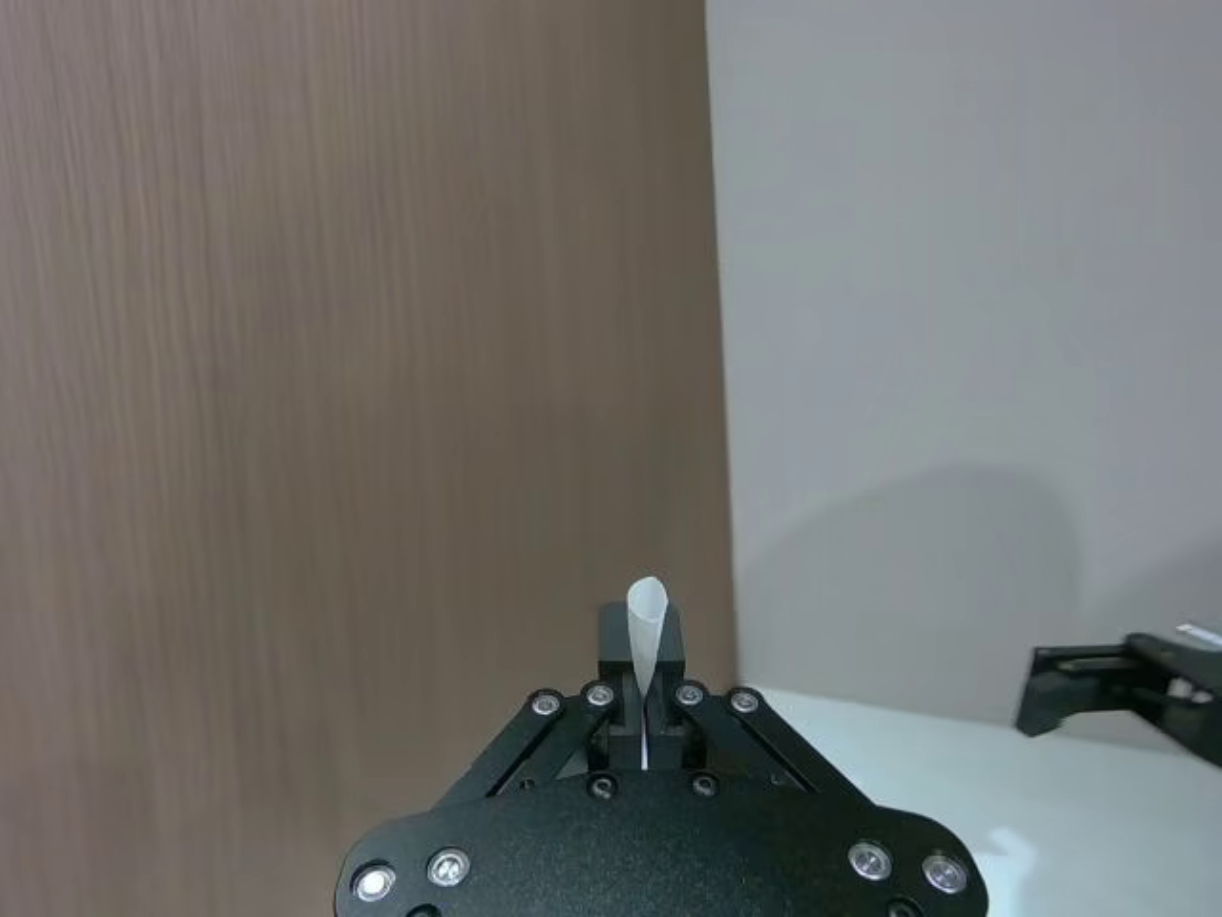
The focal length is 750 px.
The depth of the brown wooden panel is 16 inches.
